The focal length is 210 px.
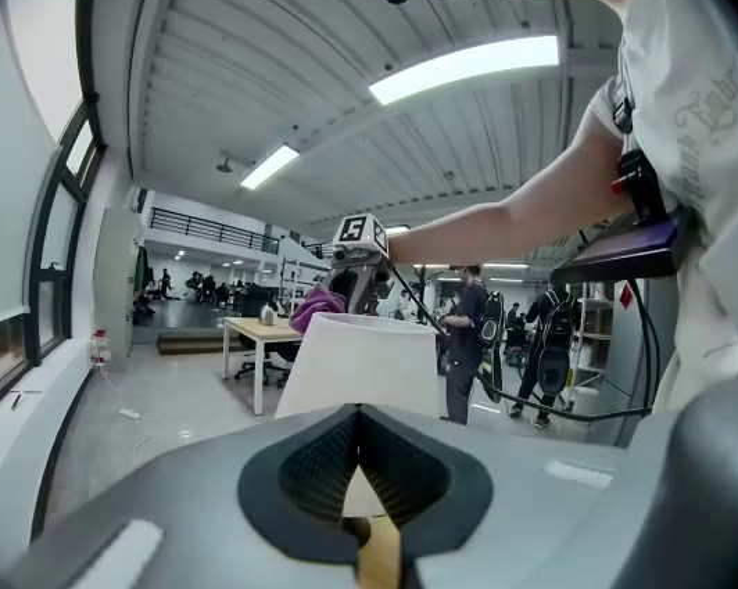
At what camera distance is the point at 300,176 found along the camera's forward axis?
286.3 cm

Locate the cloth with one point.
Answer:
(318, 306)

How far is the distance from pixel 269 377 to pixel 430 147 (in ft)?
10.872

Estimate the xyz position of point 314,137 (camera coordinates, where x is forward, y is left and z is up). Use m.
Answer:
(1.937, 0.567, 1.716)

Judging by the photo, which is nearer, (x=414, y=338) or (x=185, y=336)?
(x=414, y=338)

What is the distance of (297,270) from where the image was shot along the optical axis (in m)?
4.174

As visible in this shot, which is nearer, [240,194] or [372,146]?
[372,146]

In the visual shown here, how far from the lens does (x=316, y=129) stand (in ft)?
6.168

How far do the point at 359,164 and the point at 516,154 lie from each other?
1.884 metres

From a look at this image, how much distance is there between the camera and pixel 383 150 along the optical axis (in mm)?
2212

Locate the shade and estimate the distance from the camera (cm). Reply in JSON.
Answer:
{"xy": [362, 362], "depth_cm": 16.7}

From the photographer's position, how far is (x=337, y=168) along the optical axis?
264.6 centimetres

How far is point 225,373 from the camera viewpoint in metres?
2.015

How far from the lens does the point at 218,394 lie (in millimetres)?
1687

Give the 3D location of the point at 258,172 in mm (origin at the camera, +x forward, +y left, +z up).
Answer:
(2086, 1272, 1458)

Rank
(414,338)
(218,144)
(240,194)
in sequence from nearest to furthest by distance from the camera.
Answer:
(414,338) → (218,144) → (240,194)

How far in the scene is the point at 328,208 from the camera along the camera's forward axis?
13.075 ft

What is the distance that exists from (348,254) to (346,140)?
2399 mm

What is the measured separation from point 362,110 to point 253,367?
3.100 metres
